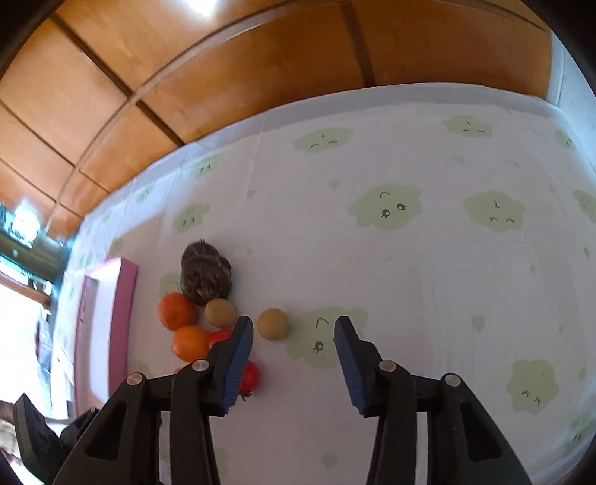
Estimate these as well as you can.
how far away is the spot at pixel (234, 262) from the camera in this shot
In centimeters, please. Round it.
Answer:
I'd estimate 22 centimetres.
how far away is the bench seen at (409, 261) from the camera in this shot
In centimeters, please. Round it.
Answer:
I'd estimate 16 centimetres.
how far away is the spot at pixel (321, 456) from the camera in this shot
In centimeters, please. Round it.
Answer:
I'd estimate 12 centimetres.
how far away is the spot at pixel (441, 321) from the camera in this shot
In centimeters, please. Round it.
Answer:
I'd estimate 13 centimetres.
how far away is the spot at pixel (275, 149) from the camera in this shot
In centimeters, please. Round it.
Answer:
I'd estimate 26 centimetres.
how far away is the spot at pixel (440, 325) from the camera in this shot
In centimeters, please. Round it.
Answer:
I'd estimate 13 centimetres.
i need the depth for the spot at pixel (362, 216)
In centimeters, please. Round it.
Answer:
Depth: 18 centimetres.
